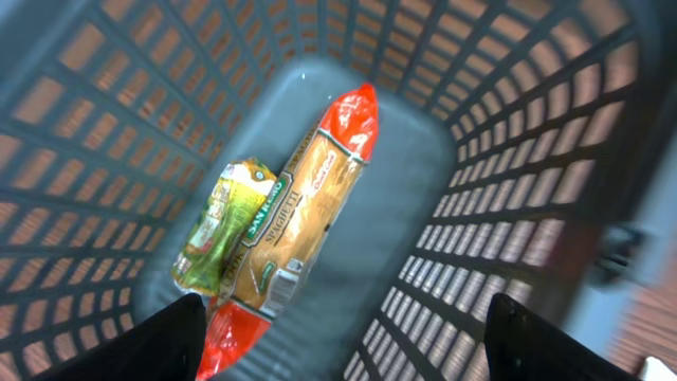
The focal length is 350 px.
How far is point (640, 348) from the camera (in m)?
0.389
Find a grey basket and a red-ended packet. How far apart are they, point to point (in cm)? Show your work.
Grey basket: at (159, 89), depth ≈ 24.9 cm
Red-ended packet: at (282, 238), depth ≈ 32.4 cm
Gap in the image plane ≈ 14.2 cm
Depth gap = 32.4 − 24.9 = 7.5 cm
Total distance = √(gap in the image plane² + depth gap²) = √(14.2² + 7.5²) = 16.1 cm
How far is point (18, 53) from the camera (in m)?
0.161
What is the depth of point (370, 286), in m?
0.367
